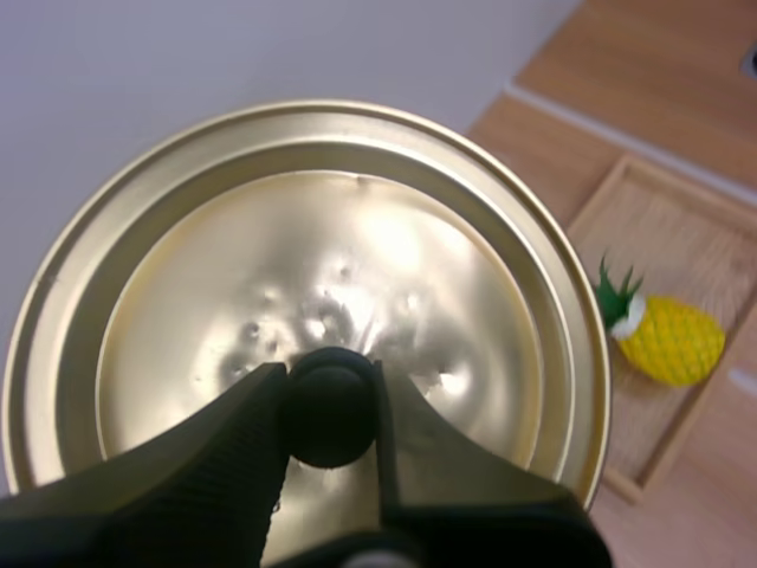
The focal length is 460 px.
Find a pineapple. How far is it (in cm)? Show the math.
Pixel: (668, 340)
Edges: (629, 361), (667, 297)
Size in the image = √((667 − 629)² + (361 − 297)²) = 74 px
True size ≈ 5.4 cm
Distance from the camera = focal length × true size ÷ size in the image = 460 × 5.4 ÷ 74 = 33.6 cm
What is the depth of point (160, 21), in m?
0.191
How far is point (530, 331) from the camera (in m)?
0.155
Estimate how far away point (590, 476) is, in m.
0.143
